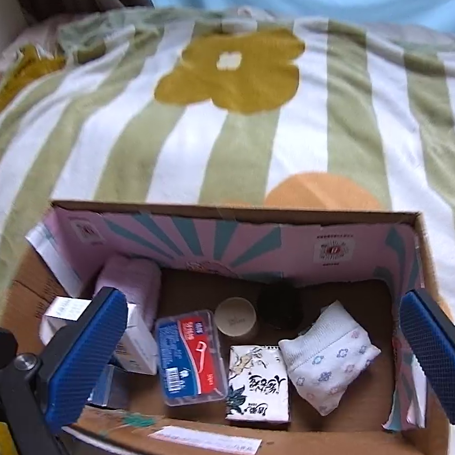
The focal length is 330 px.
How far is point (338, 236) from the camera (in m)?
0.233
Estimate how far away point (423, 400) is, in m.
0.150
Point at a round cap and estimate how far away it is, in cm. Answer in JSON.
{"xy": [237, 315], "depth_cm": 25.9}
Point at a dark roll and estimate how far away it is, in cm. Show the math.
Pixel: (278, 305)
Edges: (255, 306), (301, 306)
Apparent size = 301 − 255 = 46 px
Physical size ≈ 3.9 cm
Distance from the camera = focal length × physical size ÷ apparent size = 330 × 3.9 ÷ 46 = 28.0 cm
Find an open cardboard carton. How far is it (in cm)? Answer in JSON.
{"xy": [234, 210], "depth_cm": 23.4}
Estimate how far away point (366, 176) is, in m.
0.367
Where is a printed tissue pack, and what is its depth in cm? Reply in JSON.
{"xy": [259, 382], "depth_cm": 22.3}
